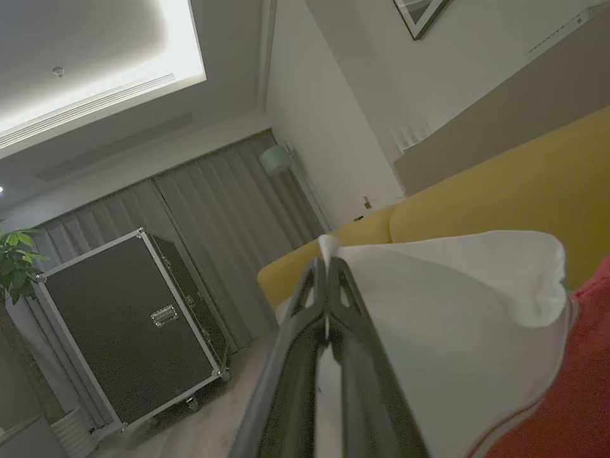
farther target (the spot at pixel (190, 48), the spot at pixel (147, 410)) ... the spot at pixel (190, 48)
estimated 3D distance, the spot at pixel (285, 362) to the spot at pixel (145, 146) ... 12.3 ft
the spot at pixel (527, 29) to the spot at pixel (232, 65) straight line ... 7.6 ft
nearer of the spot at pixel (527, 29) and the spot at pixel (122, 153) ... the spot at pixel (527, 29)
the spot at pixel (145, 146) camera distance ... 10.9 ft
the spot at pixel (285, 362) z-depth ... 0.2 ft
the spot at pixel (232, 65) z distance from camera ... 9.0 ft
